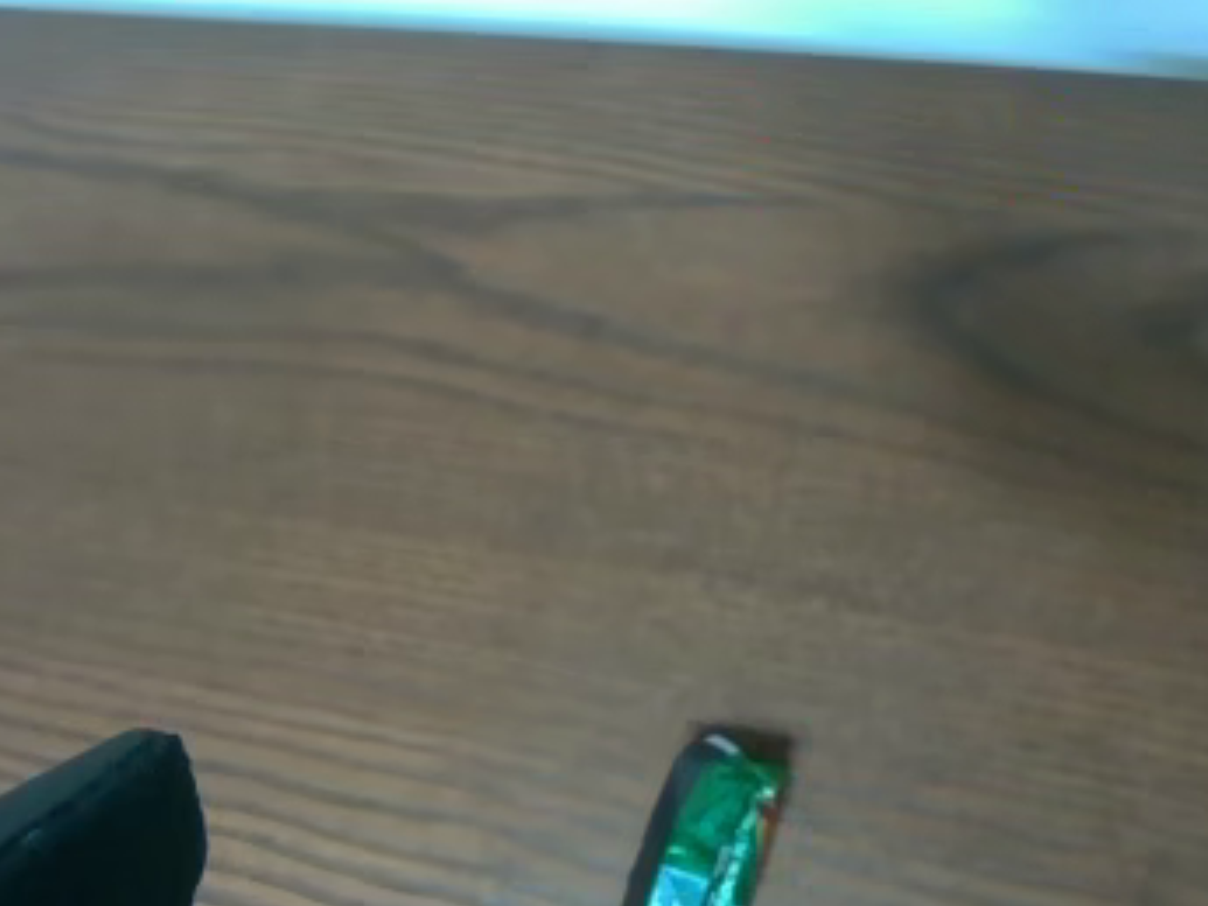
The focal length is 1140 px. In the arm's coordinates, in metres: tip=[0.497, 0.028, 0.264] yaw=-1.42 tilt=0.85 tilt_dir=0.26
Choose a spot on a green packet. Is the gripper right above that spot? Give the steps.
Green packet: at (705, 851)
Where the gripper would land: (815, 841)
Gap right in the picture ≈ -0.030 m
Gap up in the picture ≈ -0.004 m
Picture right, in the arm's axes = (cos(yaw), sin(yaw)) = (cos(-1.42), sin(-1.42)) = (0.150, -0.989)
Picture up, in the arm's axes = (-sin(yaw), cos(yaw)) = (0.989, 0.150)
Move = gap right × picture right + gap up × picture up = -0.030 × (0.150, -0.989) + (-0.004) × (0.989, 0.150) = (-0.008, 0.029) m
Goal = tip + move = (0.497, 0.028) + (-0.008, 0.029) = (0.489, 0.057) m
Distance to move = √((-0.008)² + 0.029²) = 0.030 m
Lined up (within 0.02 m)? 0.030 ≥ 0.02, so no
